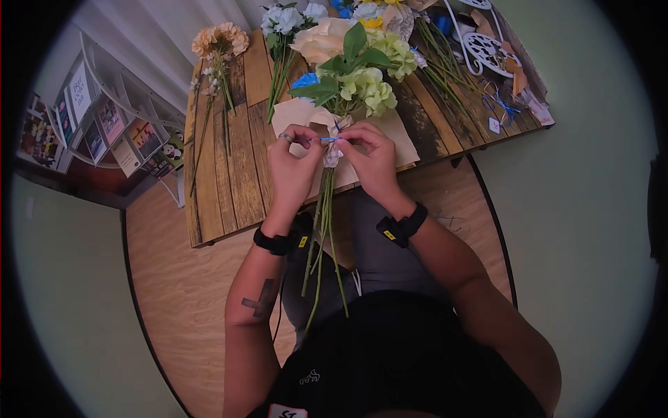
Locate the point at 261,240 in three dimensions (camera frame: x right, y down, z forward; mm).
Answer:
(-128, 52, 333)

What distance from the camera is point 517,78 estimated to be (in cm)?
36.3

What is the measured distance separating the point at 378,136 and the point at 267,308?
0.360m

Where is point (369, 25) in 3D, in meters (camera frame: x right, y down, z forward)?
(0.075, -0.454, 0.382)

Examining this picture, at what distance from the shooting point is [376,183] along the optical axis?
0.335 m

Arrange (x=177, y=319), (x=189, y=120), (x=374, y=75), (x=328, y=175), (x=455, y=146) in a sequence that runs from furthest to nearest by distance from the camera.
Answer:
(x=177, y=319) > (x=189, y=120) > (x=455, y=146) > (x=328, y=175) > (x=374, y=75)

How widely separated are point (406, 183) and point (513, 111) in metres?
0.659

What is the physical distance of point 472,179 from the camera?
3.616 ft

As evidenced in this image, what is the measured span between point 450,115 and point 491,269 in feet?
3.295

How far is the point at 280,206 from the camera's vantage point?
32.8cm

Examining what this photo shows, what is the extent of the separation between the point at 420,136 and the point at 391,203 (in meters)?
0.199

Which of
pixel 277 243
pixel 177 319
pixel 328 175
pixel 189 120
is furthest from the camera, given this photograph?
pixel 177 319

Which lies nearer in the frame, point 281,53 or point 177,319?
point 281,53

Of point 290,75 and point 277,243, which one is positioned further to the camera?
point 290,75

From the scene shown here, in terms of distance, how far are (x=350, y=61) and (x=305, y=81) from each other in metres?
0.122

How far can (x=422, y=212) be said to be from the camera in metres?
0.352

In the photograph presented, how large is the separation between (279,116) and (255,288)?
392 mm

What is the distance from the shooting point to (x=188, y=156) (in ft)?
1.673

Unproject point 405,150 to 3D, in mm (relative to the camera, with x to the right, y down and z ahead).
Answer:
(142, -122, 428)

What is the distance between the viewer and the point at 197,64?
61.2 cm

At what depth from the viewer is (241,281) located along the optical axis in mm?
331

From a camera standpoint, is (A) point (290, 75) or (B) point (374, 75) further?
(A) point (290, 75)

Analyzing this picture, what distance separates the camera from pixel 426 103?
0.449 meters
